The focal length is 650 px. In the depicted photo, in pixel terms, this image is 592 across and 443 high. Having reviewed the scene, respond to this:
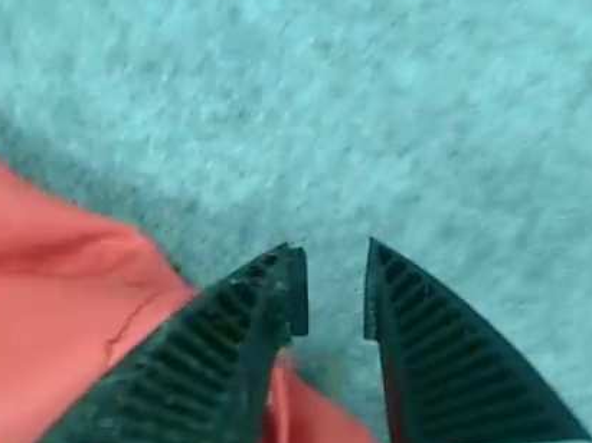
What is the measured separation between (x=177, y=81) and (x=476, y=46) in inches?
3.23

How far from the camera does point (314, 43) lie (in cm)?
17.4

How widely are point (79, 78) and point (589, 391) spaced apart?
0.586ft

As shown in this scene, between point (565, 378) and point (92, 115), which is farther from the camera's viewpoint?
point (565, 378)

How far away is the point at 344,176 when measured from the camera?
18.3 centimetres

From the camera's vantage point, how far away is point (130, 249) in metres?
0.175

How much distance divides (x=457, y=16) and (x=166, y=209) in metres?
0.096

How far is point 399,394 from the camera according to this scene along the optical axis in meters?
0.095

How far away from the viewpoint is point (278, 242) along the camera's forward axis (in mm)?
187

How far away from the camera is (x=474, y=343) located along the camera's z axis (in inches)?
4.02

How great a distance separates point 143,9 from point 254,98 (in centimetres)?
3.6

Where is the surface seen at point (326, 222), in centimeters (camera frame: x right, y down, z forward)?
(0.9, 0.0, 18.6)

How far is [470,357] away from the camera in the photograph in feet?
0.325

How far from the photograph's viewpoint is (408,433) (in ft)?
0.290

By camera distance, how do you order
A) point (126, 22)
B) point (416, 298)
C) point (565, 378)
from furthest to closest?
point (565, 378)
point (126, 22)
point (416, 298)

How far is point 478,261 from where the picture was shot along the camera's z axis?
192mm

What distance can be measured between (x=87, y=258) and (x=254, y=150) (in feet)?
0.169

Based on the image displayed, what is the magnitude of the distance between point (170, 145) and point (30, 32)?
0.044 metres

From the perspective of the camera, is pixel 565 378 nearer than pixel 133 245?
No

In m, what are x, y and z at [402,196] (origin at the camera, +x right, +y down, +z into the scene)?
(0.031, -0.007, 0.186)

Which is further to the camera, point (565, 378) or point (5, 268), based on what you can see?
point (565, 378)

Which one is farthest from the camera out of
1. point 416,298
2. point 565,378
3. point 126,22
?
point 565,378

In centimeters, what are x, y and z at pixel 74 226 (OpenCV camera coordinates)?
(-5.5, 0.1, 16.8)
